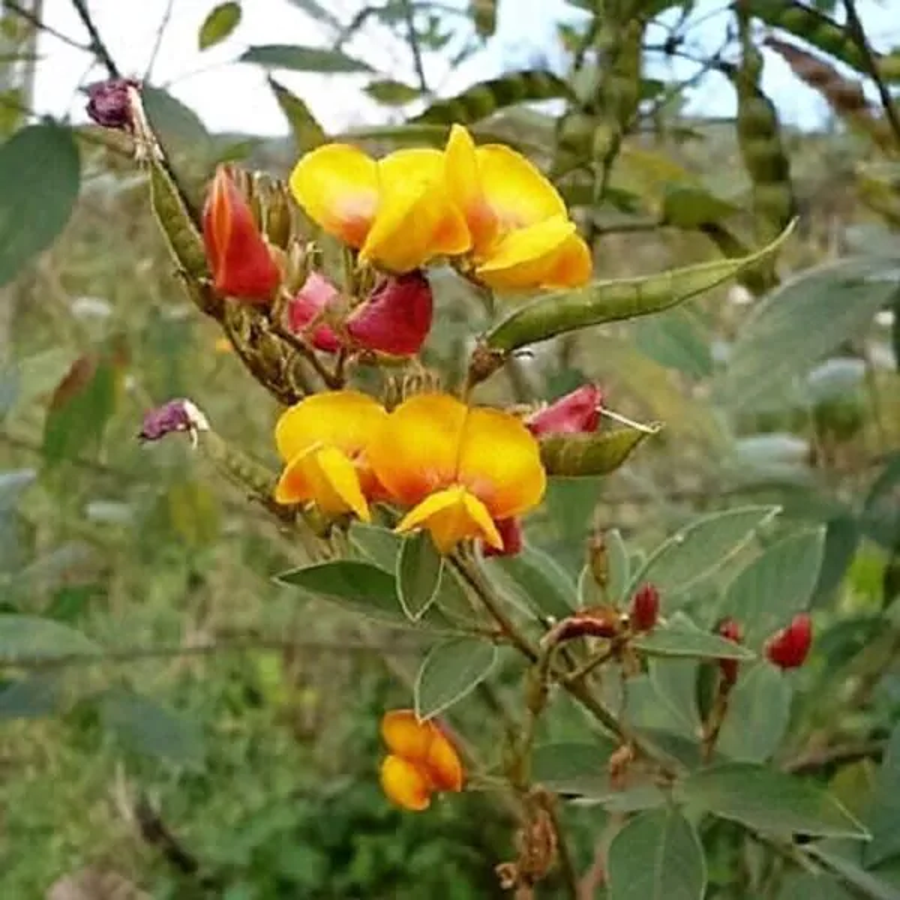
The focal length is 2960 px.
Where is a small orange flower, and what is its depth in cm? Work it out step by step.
Location: (456, 468)
Opposite edges: (372, 437), (539, 500)
Size in the image = sqrt((539 - 372)^2 + (500 - 437)^2) = 178 px
True size: about 2.5 cm
Depth = focal length * true size / size in the image = 2960 * 2.5 / 178 = 41.6 cm
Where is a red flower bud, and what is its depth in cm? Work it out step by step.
Location: (236, 245)
Opposite edges: (216, 170), (255, 302)
Size in the image = sqrt((255 - 216)^2 + (302 - 170)^2) = 138 px
True size: about 1.9 cm
Depth = focal length * true size / size in the image = 2960 * 1.9 / 138 = 40.8 cm
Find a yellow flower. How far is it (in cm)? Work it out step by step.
Location: (381, 204)
Opposite edges: (294, 168), (470, 239)
Size in the image = sqrt((470 - 294)^2 + (239 - 168)^2) = 190 px
True size: about 2.7 cm
Depth = focal length * true size / size in the image = 2960 * 2.7 / 190 = 42.1 cm
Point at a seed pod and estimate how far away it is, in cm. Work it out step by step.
Location: (762, 147)
Opposite edges: (741, 12), (774, 279)
Size in the image = sqrt((774 - 741)^2 + (279 - 12)^2) = 269 px
True size: about 5.4 cm
Depth = focal length * true size / size in the image = 2960 * 5.4 / 269 = 59.4 cm
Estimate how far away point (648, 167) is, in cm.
70.5
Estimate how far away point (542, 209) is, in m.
0.43
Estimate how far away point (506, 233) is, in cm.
42.4
